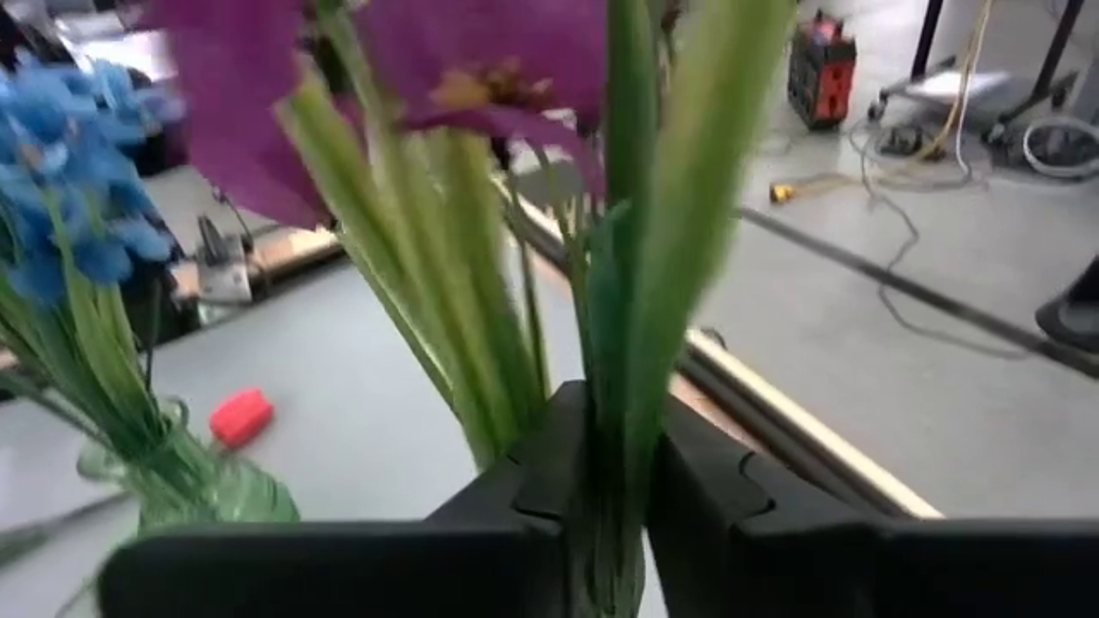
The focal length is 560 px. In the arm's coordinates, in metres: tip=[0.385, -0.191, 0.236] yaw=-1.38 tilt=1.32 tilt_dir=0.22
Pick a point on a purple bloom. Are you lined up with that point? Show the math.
Purple bloom: pixel (502, 83)
Where the gripper would land if lowered straight down: (611, 407)
Error right in the picture ≈ -0.010 m
Error up in the picture ≈ 0.009 m
Picture right, in the arm's axes = (cos(yaw), sin(yaw)) = (cos(-1.38), sin(-1.38)) = (0.190, -0.982)
Picture up, in the arm's axes = (-sin(yaw), cos(yaw)) = (0.982, 0.190)
Move = error right × picture right + error up × picture up = -0.010 × (0.190, -0.982) + 0.009 × (0.982, 0.190) = (0.007, 0.012) m
New position = tip + move = (0.385, -0.191) + (0.007, 0.012) = (0.392, -0.179) m
Distance to move = √(0.007² + 0.012²) = 0.014 m
Lined up (within 0.02 m)? 0.014 < 0.02, so yes
